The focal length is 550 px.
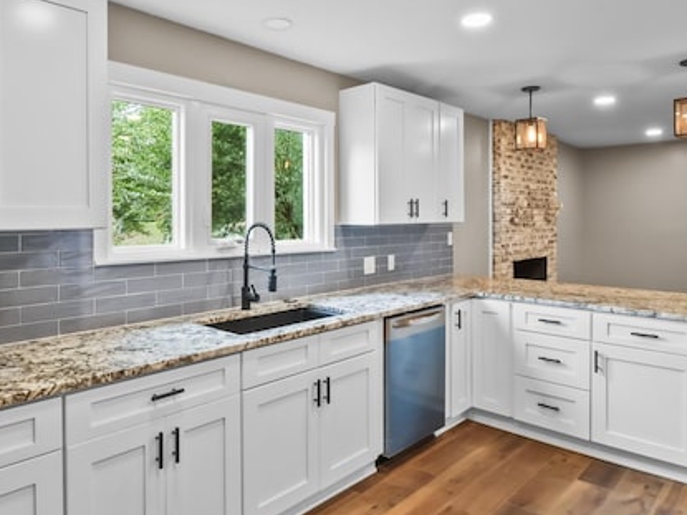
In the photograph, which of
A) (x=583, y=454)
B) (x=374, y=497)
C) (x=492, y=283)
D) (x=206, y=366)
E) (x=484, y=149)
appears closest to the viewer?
(x=206, y=366)

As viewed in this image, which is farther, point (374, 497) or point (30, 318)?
point (374, 497)

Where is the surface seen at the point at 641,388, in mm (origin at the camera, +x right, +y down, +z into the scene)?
(1585, 699, 3056)

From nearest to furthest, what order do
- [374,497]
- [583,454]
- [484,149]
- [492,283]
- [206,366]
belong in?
[206,366] < [374,497] < [583,454] < [492,283] < [484,149]

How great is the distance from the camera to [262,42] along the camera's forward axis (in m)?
2.97

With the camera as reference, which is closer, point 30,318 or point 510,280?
point 30,318

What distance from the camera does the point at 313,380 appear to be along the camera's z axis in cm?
251

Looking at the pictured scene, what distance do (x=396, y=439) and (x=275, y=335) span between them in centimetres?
116

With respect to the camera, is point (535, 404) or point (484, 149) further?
point (484, 149)

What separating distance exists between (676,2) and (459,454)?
99.2 inches

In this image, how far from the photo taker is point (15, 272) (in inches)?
82.9

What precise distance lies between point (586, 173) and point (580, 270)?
1.30 m

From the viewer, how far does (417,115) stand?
149 inches

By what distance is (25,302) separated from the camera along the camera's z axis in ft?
6.99

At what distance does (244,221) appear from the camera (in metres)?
3.06

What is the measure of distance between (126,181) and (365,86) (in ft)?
5.37

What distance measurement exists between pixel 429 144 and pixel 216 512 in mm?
2737

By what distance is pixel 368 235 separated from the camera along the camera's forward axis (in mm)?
3896

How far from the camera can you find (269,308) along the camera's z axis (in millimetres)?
2950

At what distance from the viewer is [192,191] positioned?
2760mm

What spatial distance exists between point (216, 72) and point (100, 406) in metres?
1.84

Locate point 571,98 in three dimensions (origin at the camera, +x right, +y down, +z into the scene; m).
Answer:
(1.80, -1.26, 4.50)

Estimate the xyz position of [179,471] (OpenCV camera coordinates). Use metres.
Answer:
(-0.59, 0.77, 1.96)
